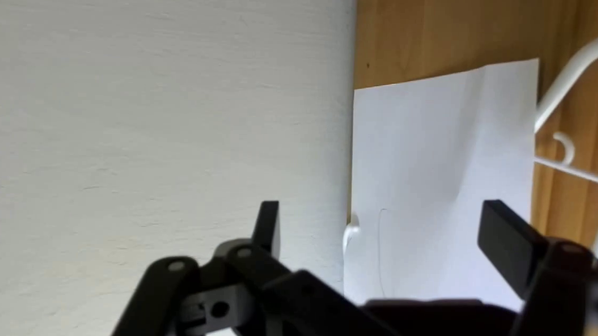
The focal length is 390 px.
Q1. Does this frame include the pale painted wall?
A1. yes

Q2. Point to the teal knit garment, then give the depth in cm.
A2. I can't find the teal knit garment in this picture.

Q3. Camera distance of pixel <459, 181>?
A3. Roughly 22.2 cm from the viewpoint.

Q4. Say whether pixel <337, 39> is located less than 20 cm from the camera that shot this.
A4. no

